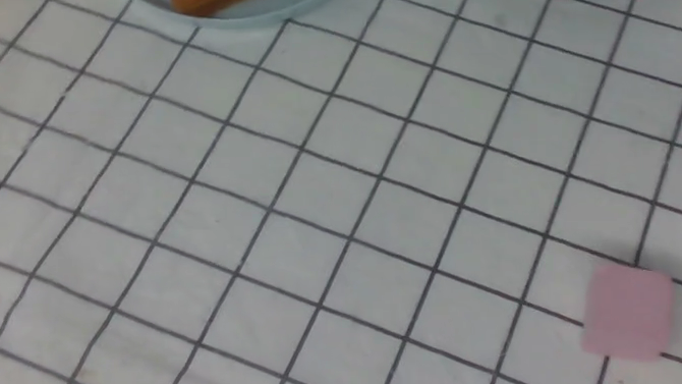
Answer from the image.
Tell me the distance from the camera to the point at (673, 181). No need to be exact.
50 centimetres.
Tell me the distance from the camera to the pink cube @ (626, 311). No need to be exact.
43 centimetres.
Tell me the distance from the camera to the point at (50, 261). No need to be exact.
51 centimetres.
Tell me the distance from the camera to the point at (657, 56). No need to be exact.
53 centimetres.
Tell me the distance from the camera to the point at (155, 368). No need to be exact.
47 centimetres.
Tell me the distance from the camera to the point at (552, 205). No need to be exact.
50 centimetres.
